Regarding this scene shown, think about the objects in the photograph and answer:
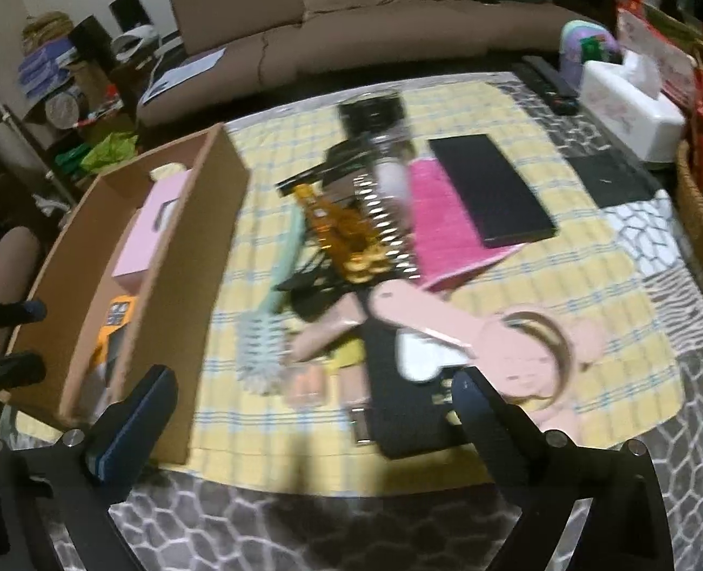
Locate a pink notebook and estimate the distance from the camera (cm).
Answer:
(447, 231), 28.6 cm

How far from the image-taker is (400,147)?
0.342 m

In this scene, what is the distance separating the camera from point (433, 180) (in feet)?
1.096

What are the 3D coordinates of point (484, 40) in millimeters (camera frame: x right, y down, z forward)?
(445, -753, 776)

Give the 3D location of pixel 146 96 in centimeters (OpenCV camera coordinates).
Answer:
(-72.3, -68.4, 88.9)

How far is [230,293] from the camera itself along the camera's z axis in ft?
1.028

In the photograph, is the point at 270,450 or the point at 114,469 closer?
the point at 114,469

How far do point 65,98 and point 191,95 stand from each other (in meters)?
0.935

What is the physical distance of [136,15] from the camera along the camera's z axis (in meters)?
0.982

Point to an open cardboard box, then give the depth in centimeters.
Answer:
(182, 263), 26.0 centimeters

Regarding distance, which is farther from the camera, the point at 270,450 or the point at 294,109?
the point at 294,109

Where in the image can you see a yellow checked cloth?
(593, 398)

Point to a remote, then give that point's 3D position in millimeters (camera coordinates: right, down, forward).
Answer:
(544, 74), at (347, -351, 417)

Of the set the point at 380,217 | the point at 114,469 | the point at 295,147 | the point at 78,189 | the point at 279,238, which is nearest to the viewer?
the point at 114,469

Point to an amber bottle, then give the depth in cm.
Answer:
(339,226), 27.3 cm

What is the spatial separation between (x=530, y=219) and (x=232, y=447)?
333 millimetres

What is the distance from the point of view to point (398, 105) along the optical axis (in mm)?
339

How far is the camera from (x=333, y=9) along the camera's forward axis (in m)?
1.009

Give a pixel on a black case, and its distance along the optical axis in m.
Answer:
[404,398], 0.210 m

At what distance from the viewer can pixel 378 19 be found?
0.840m

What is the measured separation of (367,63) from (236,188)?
2.442ft

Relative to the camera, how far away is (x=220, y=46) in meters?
1.093

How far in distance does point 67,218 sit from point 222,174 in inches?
42.52
